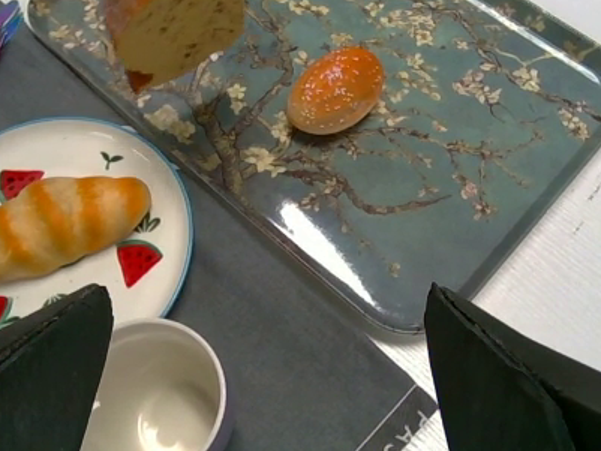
Q: In which lateral direction, left or right, does the round bun sit relative to the gripper?
A: Pretty sure it's right.
Q: Determine whether the grey striped placemat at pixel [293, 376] is within 12 centimeters of the end-effector fingertips. True or false?
A: False
Q: How far does the hand need to go straight ahead to be even with the floral tray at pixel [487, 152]?
A: Roughly 25.6 centimeters.
Q: The bread chunk — how far ahead of the fingertips along the approach axis?
A: 22.9 centimeters forward.
Q: does the pale purple mug fall within 50 centimeters of gripper tips
True or false?
A: True
Q: What is the fingertip distance to the watermelon-patterned plate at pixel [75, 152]?
A: Estimated at 34.9 centimeters.
Q: How far is it from the fingertips to the long striped roll?
A: The long striped roll is 28.4 centimeters away.
